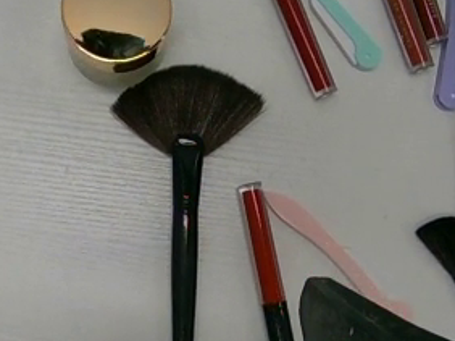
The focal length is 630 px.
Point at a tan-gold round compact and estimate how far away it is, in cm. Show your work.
Pixel: (116, 15)
Endpoints: (62, 21), (171, 21)
Apparent span = 171 − 62 = 109 px
Actual span ≈ 5.4 cm
Distance from the camera = focal length × actual span / apparent span = 630 × 5.4 / 109 = 31.2 cm
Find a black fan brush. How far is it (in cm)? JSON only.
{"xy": [181, 238], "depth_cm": 33.6}
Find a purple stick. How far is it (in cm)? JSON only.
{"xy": [450, 60], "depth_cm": 35.3}
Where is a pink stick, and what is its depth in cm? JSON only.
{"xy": [331, 244], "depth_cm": 34.6}
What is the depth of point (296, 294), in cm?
34.5
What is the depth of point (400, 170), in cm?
35.2
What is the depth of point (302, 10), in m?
0.35
